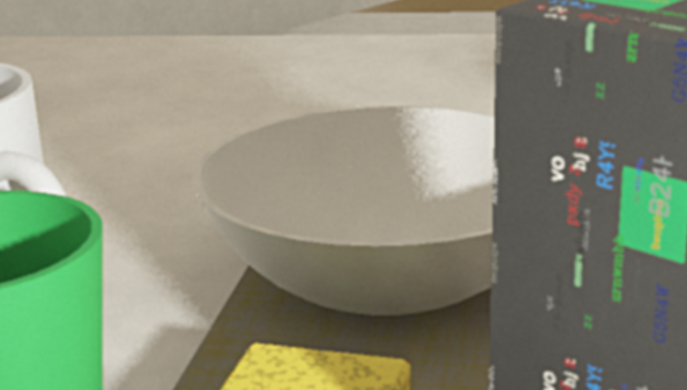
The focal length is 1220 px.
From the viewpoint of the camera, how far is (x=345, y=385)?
1.267 feet

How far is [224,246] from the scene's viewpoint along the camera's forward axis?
1.882ft

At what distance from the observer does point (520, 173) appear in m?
0.27

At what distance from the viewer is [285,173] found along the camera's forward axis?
572mm

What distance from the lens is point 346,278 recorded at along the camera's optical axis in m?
0.46

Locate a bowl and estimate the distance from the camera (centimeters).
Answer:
(359, 200), 58.1 centimeters

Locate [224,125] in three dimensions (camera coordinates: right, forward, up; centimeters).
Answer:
(-7.2, 73.7, 4.2)

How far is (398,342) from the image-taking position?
18.93 inches

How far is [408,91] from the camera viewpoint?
788 mm

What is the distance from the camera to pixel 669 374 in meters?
0.26
